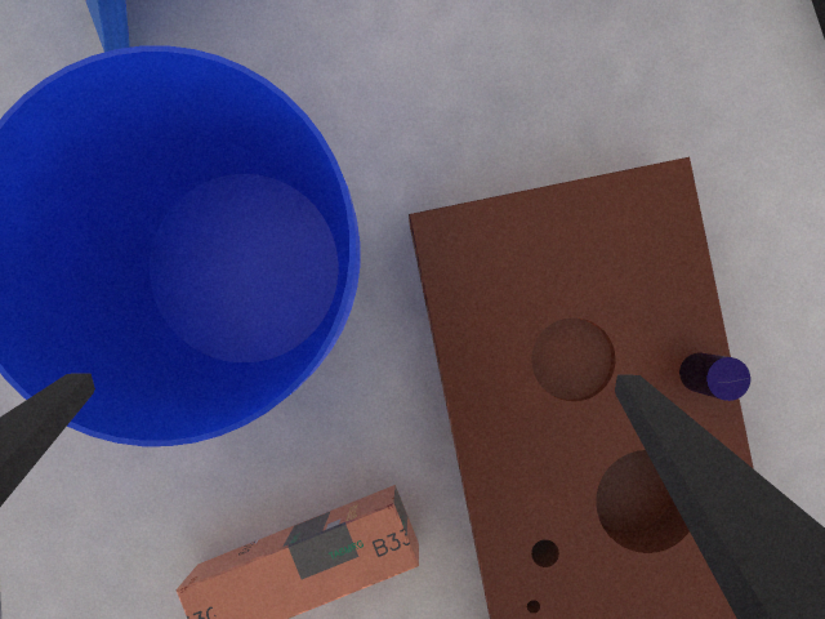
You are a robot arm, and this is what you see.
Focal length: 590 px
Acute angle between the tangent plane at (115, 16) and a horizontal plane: 90 deg
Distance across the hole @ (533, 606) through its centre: 0.5 cm
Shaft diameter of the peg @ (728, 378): 1.5 cm
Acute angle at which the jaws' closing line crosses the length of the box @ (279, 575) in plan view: 22 deg
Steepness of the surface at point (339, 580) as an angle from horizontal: 0 deg
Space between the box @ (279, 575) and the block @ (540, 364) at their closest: 2.4 cm
